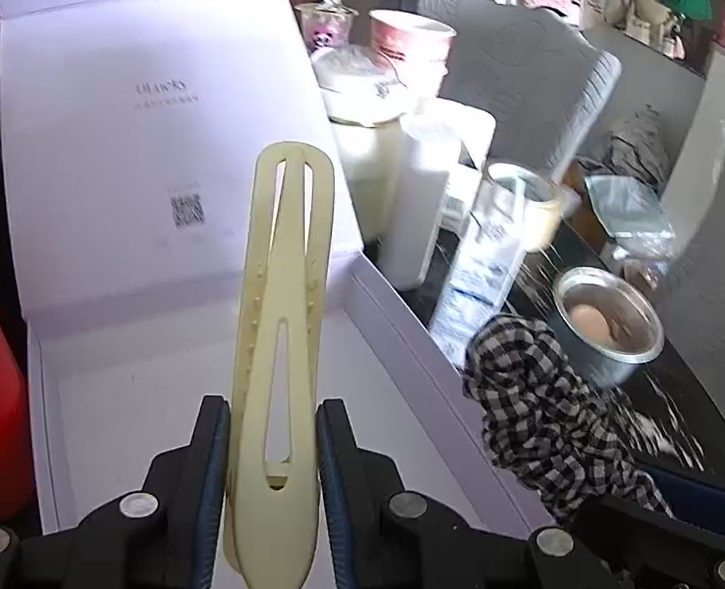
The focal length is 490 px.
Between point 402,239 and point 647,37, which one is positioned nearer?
point 402,239

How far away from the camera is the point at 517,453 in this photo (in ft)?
0.409

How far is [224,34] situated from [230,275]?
0.177 metres

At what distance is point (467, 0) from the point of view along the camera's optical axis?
735 mm

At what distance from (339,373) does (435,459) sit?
85 mm

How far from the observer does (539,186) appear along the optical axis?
50.1 centimetres

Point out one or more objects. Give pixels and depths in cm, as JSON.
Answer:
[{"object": "pale yellow hair clip", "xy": [281, 319], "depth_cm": 11.9}, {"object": "scrunchie", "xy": [541, 415], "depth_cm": 12.3}, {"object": "open white box", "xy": [125, 384], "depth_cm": 27.9}]

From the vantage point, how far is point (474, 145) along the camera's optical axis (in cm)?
43.6

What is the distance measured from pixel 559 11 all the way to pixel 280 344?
1988 mm

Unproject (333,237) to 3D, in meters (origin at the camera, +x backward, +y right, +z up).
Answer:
(-0.323, -0.019, 0.038)

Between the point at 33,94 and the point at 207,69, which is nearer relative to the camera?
the point at 33,94

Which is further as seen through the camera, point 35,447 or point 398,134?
point 398,134

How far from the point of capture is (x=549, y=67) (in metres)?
0.604

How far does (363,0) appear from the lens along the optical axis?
292.9 cm

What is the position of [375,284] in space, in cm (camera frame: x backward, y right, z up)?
(-32.3, 0.9, 0.7)

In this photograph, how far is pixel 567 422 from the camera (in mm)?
121

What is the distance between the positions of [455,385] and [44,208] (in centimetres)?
26.0

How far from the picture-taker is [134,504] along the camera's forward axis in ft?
0.240
